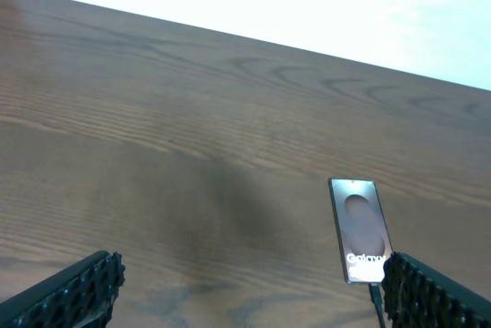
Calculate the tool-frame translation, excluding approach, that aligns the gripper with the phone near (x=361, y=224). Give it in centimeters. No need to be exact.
16 centimeters right and 21 centimeters down.

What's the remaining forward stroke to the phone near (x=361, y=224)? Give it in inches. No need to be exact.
11 inches.

